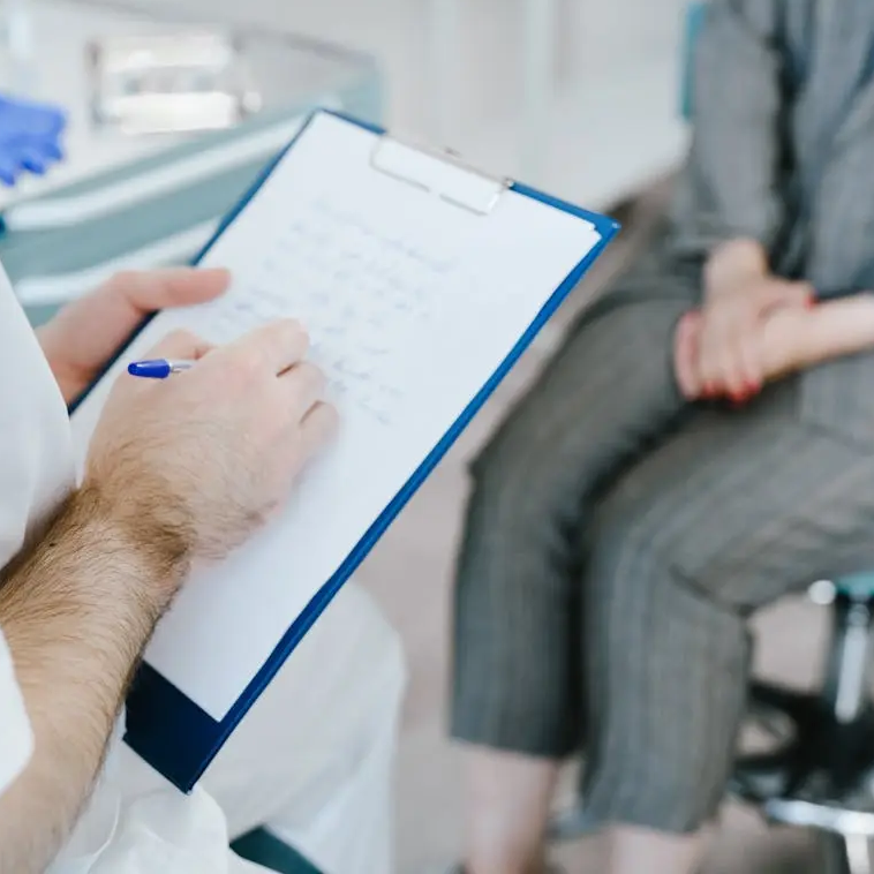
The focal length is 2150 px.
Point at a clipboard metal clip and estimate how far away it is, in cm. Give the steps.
Position in the image: (439, 174)
Opposite edges: (373, 148), (502, 198)
Apparent size = sqrt((502 - 373)**2 + (198 - 148)**2) = 138 px
Real size ~ 7.1 cm
Distance = focal length * real size / apparent size = 2150 * 7.1 / 138 = 110.6 cm
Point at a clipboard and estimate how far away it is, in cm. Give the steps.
Position in the image: (426, 181)
Opposite edges: (165, 774), (481, 175)
Apparent size = sqrt((481 - 165)**2 + (774 - 175)**2) = 677 px
Real size ~ 32.5 cm
Distance = focal length * real size / apparent size = 2150 * 32.5 / 677 = 103.2 cm
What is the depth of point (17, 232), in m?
1.399
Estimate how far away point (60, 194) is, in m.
1.420
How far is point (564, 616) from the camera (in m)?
1.459
